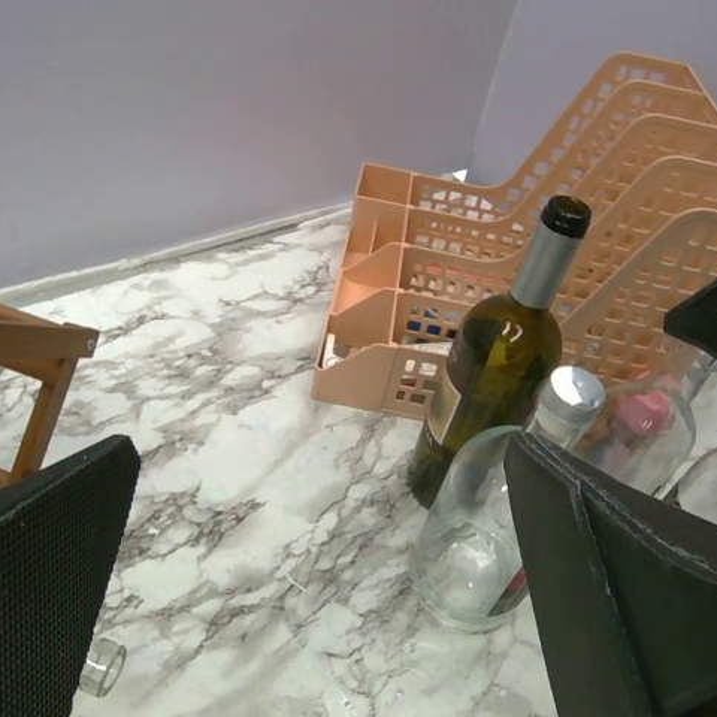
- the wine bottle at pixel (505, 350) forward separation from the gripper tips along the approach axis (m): 0.204
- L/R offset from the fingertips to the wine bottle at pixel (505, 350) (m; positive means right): 0.112
